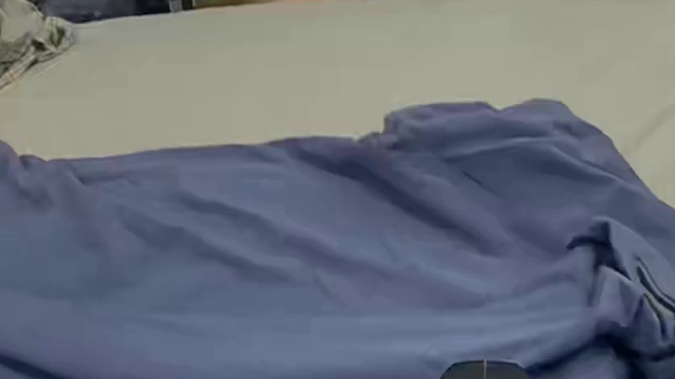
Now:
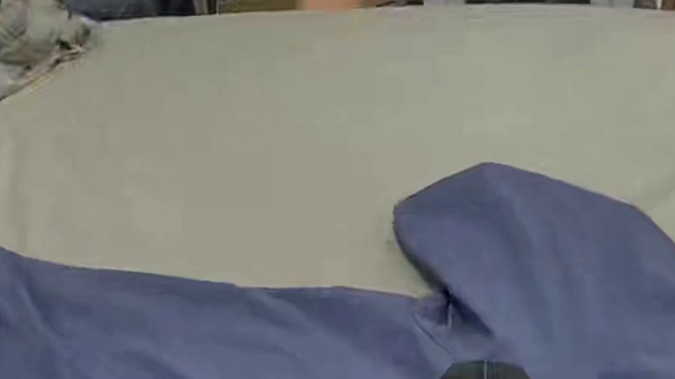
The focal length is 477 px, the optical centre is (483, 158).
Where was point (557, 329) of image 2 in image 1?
[514, 286]
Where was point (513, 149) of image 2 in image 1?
hidden
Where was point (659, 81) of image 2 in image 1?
[626, 53]
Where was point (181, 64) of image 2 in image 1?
[154, 58]
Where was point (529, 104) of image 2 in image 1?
[494, 78]
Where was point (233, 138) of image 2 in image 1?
[202, 122]
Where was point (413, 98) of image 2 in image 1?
[379, 77]
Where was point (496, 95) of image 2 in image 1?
[461, 71]
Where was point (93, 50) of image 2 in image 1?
[68, 50]
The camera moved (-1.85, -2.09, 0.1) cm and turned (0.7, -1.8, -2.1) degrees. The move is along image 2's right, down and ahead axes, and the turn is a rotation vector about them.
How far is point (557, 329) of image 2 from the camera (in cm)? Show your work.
In image 1: (514, 286)
Lens distortion: too large to triangulate
Estimated depth ~ 25.3 cm
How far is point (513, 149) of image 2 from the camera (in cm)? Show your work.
In image 1: hidden, so can't triangulate
Estimated depth ~ 42.0 cm
